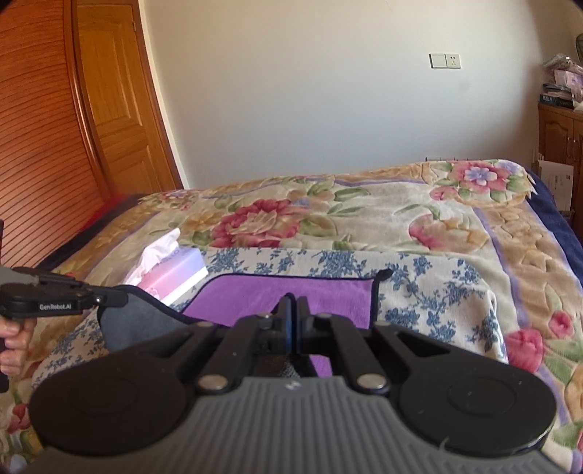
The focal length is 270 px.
**What distance is there between the point at x=168, y=212 and the point at x=325, y=245?
(a) 17.6 inches (b) 56.1 inches (c) 38.2 inches (d) 26.0 inches**
(d) 26.0 inches

**depth of the point at x=173, y=22
(a) 73.6 inches (b) 52.4 inches**
(b) 52.4 inches

**What's the depth of the point at x=150, y=176 in this frame?
(a) 67.4 inches (b) 274.3 inches (c) 107.6 inches (d) 171.8 inches**
(a) 67.4 inches

**Between the point at x=97, y=169 and the point at x=113, y=117, how far is it?
(a) 16.5 inches (b) 8.5 inches (c) 31.8 inches**
(c) 31.8 inches

**Need to know the nearer one: the point at x=97, y=169 or the point at x=325, y=245.
(a) the point at x=97, y=169 (b) the point at x=325, y=245**
(b) the point at x=325, y=245

**Tell me the distance from the viewpoint to the point at x=168, y=212.
(a) 22.8 inches (b) 35.5 inches**
(b) 35.5 inches

**Camera-to-point at x=113, y=117 range?
(a) 234.2 inches (b) 53.5 inches (c) 111.9 inches (d) 25.6 inches**
(b) 53.5 inches

